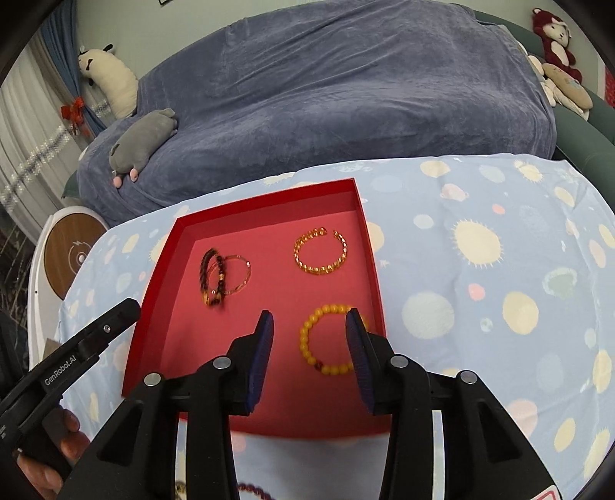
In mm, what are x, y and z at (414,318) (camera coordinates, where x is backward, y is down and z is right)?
(-192, 53, 94)

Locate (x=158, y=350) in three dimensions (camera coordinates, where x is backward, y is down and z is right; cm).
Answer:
(-22.1, 10.5, -17.3)

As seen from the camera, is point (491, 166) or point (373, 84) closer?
point (491, 166)

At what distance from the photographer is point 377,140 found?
0.670 meters

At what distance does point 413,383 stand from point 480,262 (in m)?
0.202

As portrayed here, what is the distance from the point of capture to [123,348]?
0.243 m

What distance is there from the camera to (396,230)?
0.255 metres

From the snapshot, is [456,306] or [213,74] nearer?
[456,306]

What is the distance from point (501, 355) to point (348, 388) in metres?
0.140

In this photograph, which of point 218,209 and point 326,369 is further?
point 218,209

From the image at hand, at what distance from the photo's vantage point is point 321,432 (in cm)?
15.1

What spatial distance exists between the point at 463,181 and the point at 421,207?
9.5 centimetres

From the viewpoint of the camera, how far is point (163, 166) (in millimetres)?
789

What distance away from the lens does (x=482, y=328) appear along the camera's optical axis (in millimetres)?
165

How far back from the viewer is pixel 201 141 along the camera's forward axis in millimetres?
779

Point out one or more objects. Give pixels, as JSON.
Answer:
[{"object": "gold chain cuff", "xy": [321, 251]}, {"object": "yellow beaded bracelet", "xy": [326, 338]}]

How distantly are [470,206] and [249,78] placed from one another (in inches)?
43.37

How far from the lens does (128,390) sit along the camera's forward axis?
16.0 centimetres
